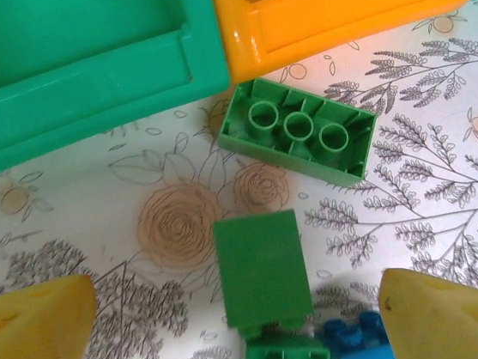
In a NumPy image array indexed as img[row, col] with row 0 at the top, is the row index of the upturned green brick at (298, 131) larger than that of the smooth-sided green brick at (263, 264)?
(A) yes
(B) no
(B) no

Measured horizontally, which side edge of the photo is a longer distance from the orange bin at (339, 11): left or right?
(A) right
(B) left
(B) left

